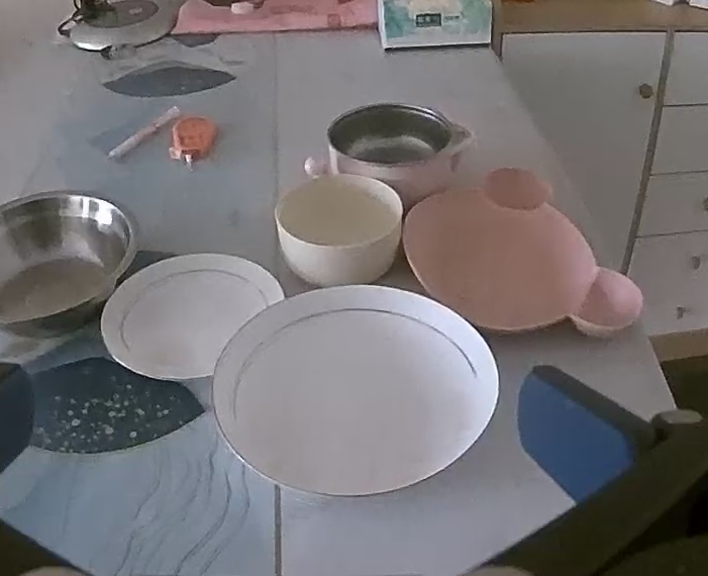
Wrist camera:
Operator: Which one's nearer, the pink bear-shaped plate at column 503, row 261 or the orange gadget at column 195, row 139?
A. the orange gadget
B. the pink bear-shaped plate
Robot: B
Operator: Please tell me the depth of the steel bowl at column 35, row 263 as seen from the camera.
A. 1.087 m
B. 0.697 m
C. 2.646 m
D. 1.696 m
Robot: B
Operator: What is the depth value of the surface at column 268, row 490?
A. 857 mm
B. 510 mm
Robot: B
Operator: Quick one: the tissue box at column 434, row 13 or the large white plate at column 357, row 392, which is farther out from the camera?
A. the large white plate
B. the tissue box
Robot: B
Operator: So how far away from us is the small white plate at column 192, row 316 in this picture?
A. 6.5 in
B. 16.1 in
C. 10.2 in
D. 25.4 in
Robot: D
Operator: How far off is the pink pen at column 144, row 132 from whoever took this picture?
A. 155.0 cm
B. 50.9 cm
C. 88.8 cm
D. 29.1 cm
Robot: C
